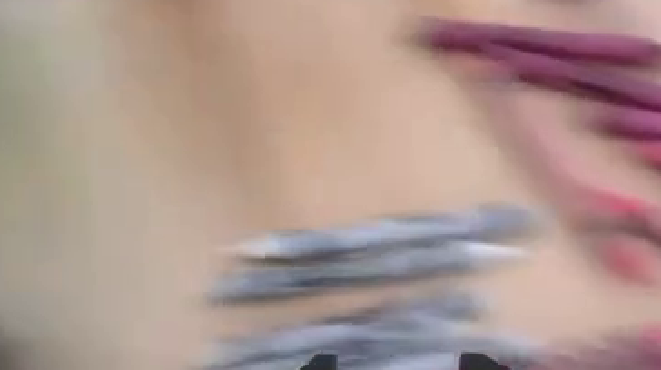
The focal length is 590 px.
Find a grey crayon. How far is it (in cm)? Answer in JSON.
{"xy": [491, 222], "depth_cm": 18.2}
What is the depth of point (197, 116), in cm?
20.4
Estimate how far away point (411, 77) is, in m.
0.205
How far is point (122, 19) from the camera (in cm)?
21.8
